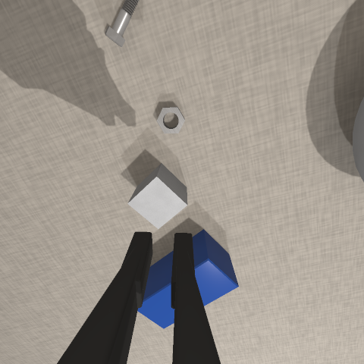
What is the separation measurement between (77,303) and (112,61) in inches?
14.71

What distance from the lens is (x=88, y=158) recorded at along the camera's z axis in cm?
22.7

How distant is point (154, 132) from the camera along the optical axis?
0.704 ft

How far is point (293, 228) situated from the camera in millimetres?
264

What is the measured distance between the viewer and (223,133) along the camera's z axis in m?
0.215

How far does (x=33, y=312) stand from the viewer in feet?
1.109

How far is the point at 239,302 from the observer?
0.323 metres

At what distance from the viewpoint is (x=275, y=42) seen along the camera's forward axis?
0.594 ft

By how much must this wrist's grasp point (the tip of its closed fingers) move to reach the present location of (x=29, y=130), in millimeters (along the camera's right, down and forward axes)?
(-162, -92, 111)

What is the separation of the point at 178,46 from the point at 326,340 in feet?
1.780

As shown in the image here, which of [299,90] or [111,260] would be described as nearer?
[299,90]

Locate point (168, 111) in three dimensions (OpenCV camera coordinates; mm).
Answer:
(-14, -71, 193)

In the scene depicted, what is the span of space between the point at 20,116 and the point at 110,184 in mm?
118

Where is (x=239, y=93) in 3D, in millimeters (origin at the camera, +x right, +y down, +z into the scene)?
(61, -92, 198)

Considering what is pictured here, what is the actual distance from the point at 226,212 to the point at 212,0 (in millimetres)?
220

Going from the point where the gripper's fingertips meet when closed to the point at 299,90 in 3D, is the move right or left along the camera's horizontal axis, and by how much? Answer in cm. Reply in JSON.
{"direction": "right", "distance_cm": 13.1}

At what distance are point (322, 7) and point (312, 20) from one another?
1.2 centimetres

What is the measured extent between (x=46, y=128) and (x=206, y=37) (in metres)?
0.195

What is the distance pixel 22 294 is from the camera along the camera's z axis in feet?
1.053

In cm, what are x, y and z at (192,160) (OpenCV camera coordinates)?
(1.3, -2.6, 22.7)

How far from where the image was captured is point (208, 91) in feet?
0.649

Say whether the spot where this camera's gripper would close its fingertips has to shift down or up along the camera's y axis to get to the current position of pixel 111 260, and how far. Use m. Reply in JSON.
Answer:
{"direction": "down", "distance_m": 0.086}

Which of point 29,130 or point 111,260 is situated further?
point 111,260
